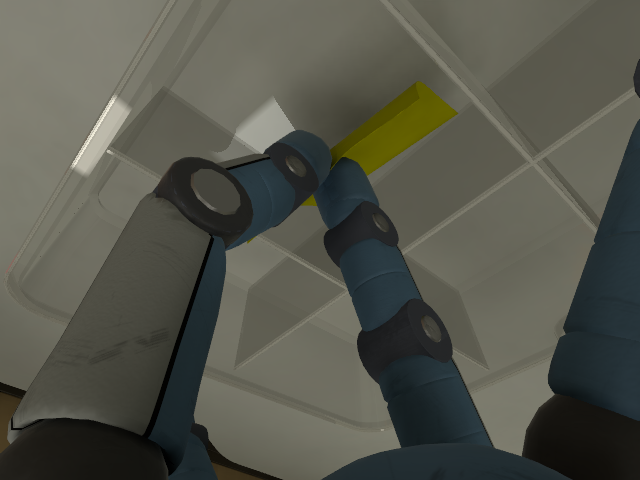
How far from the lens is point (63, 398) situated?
0.152 feet

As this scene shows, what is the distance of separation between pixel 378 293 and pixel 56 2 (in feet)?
0.550

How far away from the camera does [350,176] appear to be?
0.132 m

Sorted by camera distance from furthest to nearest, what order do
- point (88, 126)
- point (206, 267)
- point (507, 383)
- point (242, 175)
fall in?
point (507, 383), point (88, 126), point (242, 175), point (206, 267)

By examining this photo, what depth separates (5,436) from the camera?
386 millimetres

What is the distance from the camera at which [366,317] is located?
113mm

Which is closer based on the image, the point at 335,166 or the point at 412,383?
the point at 412,383

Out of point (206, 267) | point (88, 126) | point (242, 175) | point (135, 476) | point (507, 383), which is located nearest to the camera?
point (135, 476)

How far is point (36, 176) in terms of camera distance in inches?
8.79

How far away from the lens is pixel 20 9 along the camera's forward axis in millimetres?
169

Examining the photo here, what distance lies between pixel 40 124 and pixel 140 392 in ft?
0.665

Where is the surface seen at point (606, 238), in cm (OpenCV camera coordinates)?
(3.4, 0.0, 5.1)

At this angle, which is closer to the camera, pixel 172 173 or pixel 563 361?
pixel 563 361

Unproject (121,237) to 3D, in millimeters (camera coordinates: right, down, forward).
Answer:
(-32, 0, 70)

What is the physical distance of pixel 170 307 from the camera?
59mm

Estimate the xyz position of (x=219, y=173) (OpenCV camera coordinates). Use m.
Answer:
(-0.019, -0.013, 0.084)

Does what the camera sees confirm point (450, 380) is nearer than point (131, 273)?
No

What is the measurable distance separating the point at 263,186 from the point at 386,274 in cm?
4.2

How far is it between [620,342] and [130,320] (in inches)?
2.18

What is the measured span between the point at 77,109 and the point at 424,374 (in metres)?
0.191

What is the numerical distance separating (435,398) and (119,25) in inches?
7.06

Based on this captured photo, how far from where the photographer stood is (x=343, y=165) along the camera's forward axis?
134 millimetres

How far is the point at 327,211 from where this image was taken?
132mm
